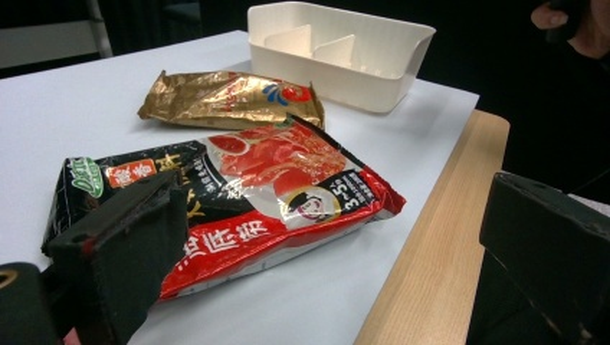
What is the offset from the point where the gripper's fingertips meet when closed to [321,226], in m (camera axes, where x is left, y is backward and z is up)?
(-0.001, -0.081, -0.026)

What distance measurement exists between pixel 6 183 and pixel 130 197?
25.5 cm

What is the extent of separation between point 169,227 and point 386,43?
463 mm

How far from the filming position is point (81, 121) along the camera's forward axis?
32.4 cm

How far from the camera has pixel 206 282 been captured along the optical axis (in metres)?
0.167

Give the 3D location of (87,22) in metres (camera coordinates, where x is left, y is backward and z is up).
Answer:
(1.073, -1.522, 0.741)

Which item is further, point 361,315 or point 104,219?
point 361,315

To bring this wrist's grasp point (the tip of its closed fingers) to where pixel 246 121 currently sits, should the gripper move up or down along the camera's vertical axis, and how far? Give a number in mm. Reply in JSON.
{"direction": "up", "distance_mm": 62}

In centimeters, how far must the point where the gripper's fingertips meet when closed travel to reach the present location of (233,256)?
8.9

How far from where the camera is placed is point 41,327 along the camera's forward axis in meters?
0.047

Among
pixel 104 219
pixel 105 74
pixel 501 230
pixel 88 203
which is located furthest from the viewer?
pixel 105 74

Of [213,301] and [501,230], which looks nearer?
[501,230]

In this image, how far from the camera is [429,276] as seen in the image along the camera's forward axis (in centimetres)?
23.2

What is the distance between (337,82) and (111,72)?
31.6 centimetres

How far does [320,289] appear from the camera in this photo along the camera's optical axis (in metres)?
0.192

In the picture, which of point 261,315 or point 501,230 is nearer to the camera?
point 501,230

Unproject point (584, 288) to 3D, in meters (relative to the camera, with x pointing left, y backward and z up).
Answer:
(-0.056, -0.062, -0.023)

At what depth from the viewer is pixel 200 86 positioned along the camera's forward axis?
347mm

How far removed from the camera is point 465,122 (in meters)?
0.410

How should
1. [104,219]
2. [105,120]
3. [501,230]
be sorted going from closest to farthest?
1. [104,219]
2. [501,230]
3. [105,120]

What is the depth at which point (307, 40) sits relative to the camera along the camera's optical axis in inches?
19.87

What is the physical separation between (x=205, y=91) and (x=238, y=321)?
25.3 centimetres

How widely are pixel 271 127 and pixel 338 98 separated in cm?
15.8

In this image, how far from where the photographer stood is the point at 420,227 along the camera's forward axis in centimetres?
27.3

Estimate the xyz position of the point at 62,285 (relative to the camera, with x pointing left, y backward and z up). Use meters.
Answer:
(0.044, -0.056, -0.020)

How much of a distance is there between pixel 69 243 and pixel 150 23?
8.366 feet

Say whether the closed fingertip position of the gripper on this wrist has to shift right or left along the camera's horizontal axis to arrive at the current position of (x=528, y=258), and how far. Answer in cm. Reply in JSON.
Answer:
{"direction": "right", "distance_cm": 4.5}
